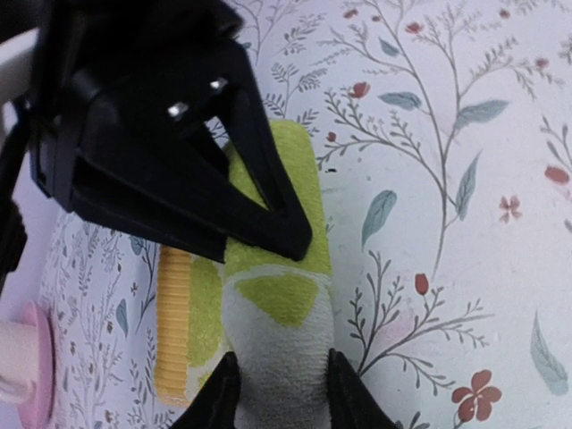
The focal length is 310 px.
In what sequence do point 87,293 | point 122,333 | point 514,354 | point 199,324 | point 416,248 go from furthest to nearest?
point 87,293, point 122,333, point 199,324, point 416,248, point 514,354

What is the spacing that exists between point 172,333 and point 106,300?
135 mm

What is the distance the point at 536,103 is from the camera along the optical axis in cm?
9.6

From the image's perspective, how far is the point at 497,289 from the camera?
0.285 ft

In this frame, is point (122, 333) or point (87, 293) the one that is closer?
point (122, 333)

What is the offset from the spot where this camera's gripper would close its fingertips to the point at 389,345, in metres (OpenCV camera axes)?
(0.039, -0.001, 0.008)

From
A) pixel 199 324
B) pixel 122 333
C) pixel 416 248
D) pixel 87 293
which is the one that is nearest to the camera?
pixel 416 248

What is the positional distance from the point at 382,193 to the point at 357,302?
4.7 centimetres

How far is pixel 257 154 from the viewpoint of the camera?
10.3cm

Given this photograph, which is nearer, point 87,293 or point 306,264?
point 306,264

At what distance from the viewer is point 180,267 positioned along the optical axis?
0.152 metres

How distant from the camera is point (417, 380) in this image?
0.091 metres

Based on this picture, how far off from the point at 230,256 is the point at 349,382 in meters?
0.054

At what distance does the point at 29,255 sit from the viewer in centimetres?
40.3

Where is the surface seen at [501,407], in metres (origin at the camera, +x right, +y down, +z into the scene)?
(0.074, 0.067, 0.070)

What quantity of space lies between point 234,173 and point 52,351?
1.249 ft

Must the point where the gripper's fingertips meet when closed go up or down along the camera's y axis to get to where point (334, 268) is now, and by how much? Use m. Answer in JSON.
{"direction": "up", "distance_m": 0.027}

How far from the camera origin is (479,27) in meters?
0.123

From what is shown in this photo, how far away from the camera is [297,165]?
0.392 feet

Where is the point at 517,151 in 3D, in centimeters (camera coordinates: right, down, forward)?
(9.4, -2.4, 9.7)

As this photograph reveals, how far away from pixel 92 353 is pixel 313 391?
0.804 ft

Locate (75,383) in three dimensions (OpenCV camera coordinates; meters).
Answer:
(-0.214, 0.178, 0.227)

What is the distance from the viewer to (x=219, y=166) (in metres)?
0.118

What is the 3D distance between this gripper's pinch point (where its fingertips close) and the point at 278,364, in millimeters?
17

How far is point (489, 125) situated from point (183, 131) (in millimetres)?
121

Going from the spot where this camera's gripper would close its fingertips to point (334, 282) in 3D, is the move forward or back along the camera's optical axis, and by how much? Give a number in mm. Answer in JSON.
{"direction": "forward", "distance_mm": 31}
